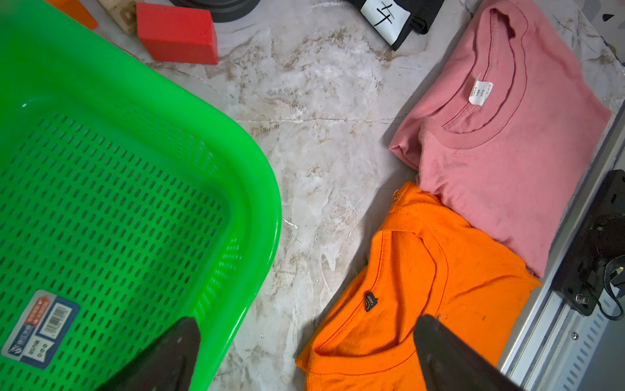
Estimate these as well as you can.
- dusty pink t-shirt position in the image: [507, 169]
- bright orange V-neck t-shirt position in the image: [439, 270]
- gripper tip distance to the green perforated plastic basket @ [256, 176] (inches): 3.2
